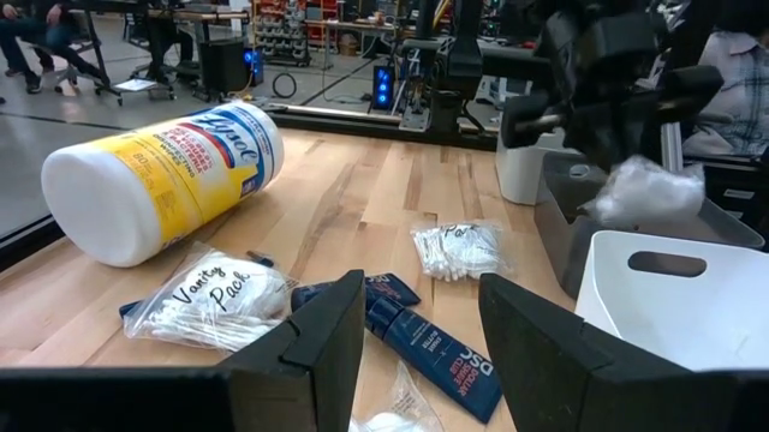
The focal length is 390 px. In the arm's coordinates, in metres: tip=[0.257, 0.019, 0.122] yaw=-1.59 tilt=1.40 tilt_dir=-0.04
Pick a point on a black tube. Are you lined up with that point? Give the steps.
Black tube: pixel (427, 353)
Spot straight below the gripper: below the image
Error right in the image ≈ 0.028 m
Error up in the image ≈ 0.100 m
Image right, in the arm's axes = (cos(yaw), sin(yaw)) = (cos(-1.59), sin(-1.59)) = (-0.019, -1.000)
Image up, in the arm's axes = (-sin(yaw), cos(yaw)) = (1.000, -0.019)
Move = error right * image right + error up * image up = 0.028 * (-0.019, -1.000) + 0.100 * (1.000, -0.019) = (0.099, -0.030) m
New position = tip + move = (0.257, 0.019) + (0.099, -0.030) = (0.356, -0.011) m
Distance to move = sqrt(0.099^2 + (-0.030)^2) = 0.103 m
Lined up (within 0.02 m)? 0.103 >= 0.02, so no
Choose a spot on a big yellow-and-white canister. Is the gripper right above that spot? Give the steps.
Big yellow-and-white canister: pixel (158, 174)
Spot straight below the gripper: below the image
Error right in the image ≈ -0.192 m
Error up in the image ≈ 0.206 m
Image right, in the arm's axes = (cos(yaw), sin(yaw)) = (cos(-1.59), sin(-1.59)) = (-0.019, -1.000)
Image up, in the arm's axes = (-sin(yaw), cos(yaw)) = (1.000, -0.019)
Move = error right * image right + error up * image up = -0.192 * (-0.019, -1.000) + 0.206 * (1.000, -0.019) = (0.210, 0.188) m
New position = tip + move = (0.257, 0.019) + (0.210, 0.188) = (0.467, 0.207) m
Distance to move = sqrt(0.210^2 + 0.188^2) = 0.282 m
Lined up (within 0.02 m)? 0.282 >= 0.02, so no
